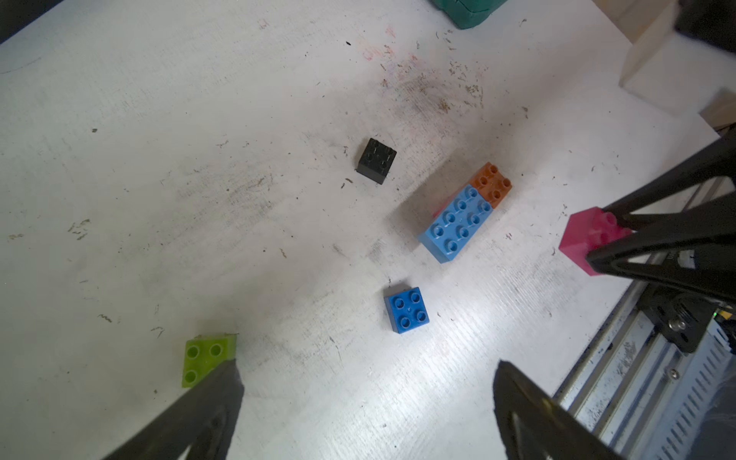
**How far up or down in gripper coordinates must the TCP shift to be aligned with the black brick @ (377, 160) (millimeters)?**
Move the gripper 29 mm up.

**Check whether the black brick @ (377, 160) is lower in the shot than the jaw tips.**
Nope.

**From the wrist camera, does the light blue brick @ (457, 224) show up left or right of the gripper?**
Right.

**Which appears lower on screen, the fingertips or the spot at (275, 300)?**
In the picture, the fingertips appear lower than the spot at (275, 300).

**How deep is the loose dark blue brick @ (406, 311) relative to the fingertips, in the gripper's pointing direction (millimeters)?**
114 mm more.

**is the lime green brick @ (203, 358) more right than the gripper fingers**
Nope.

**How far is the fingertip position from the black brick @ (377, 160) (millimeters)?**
Distance is 203 mm.

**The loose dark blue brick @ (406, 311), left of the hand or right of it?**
Confirmed: right.

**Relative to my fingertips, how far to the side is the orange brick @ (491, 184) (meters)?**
Estimate: 0.114 m right.

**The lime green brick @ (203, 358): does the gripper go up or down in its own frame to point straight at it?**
Move the gripper down.

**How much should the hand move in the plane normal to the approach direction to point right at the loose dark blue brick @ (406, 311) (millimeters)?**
Go 36 mm right and 79 mm down.

